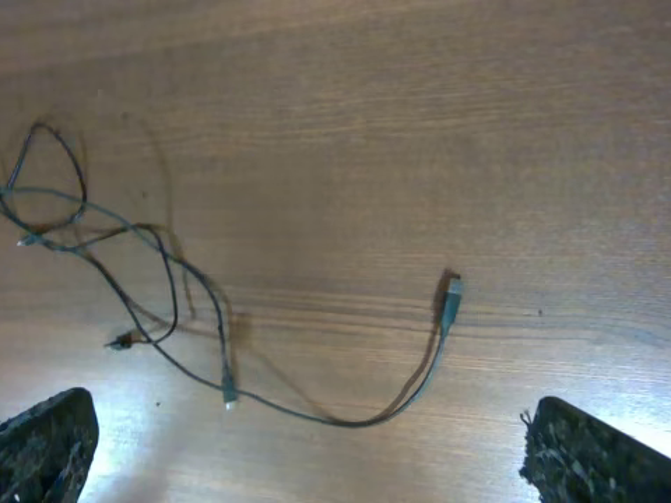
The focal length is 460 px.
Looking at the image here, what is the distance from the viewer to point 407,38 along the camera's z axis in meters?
0.380

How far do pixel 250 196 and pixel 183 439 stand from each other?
0.857ft

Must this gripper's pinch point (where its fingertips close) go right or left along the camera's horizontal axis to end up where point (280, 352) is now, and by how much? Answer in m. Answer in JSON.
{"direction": "left", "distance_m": 0.048}

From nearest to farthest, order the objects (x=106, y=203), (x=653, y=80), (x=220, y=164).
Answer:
(x=653, y=80), (x=220, y=164), (x=106, y=203)

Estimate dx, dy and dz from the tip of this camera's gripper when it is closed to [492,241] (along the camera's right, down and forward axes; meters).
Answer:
(0.133, -0.043, 0.282)

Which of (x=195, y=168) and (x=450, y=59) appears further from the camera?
(x=195, y=168)

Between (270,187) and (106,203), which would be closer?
(270,187)

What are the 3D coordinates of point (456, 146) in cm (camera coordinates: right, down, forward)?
(10.0, -8.7, 37.8)

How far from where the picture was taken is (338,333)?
0.414m

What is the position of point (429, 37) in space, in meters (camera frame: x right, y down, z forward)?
(0.078, -0.177, 0.376)

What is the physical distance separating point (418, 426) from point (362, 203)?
8.02 inches

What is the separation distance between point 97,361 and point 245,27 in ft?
1.232

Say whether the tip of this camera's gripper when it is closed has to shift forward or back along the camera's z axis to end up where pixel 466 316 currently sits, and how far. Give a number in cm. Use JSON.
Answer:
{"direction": "forward", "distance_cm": 29.2}

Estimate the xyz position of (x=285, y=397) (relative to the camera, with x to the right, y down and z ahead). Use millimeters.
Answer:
(-47, 139, 431)

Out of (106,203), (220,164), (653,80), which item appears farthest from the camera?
(106,203)

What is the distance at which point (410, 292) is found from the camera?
0.396 m

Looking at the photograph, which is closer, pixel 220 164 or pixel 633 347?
pixel 633 347

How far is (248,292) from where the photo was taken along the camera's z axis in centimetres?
43.2

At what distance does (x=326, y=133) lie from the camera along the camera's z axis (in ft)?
1.319

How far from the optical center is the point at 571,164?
359 millimetres

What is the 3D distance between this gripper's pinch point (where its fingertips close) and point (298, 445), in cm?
37.1

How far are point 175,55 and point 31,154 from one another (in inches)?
7.95

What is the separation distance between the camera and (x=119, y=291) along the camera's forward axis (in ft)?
1.528

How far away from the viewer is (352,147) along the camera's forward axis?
0.398 m

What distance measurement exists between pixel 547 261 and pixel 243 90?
30.3 centimetres

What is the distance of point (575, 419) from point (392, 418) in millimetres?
348

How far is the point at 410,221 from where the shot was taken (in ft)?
1.284
